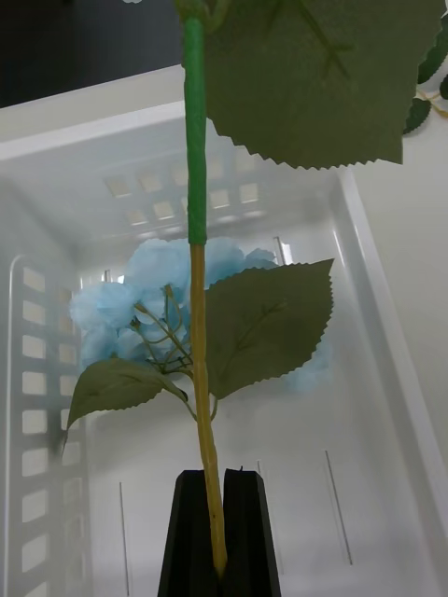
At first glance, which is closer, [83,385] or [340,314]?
[83,385]

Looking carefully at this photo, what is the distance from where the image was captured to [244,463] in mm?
275

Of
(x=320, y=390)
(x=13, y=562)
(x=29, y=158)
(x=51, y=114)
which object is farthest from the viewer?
(x=51, y=114)

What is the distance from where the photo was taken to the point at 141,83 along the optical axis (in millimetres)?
409

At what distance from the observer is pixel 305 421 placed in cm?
27.8

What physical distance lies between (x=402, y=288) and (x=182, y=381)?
0.199m

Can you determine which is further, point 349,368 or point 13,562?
point 349,368

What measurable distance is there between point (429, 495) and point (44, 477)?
9.89 inches

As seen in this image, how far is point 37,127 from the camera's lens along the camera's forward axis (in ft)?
1.341

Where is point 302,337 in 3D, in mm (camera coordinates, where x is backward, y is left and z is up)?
(-253, -56, -27)

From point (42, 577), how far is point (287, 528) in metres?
0.161

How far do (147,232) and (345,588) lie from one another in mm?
309

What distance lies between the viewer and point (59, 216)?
0.969 ft

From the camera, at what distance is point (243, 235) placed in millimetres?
332

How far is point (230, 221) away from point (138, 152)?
0.109 meters

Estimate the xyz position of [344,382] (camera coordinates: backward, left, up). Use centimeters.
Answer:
(-28.4, -9.5, -6.6)

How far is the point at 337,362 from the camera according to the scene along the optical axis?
0.949 ft

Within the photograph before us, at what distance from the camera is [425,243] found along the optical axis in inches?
12.47

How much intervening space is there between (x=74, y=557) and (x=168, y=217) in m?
0.266

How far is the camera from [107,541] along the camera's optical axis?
268 millimetres

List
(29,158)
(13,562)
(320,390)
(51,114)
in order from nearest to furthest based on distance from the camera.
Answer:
(13,562)
(29,158)
(320,390)
(51,114)

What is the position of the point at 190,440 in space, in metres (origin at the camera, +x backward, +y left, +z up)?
(-0.283, 0.024, -0.110)
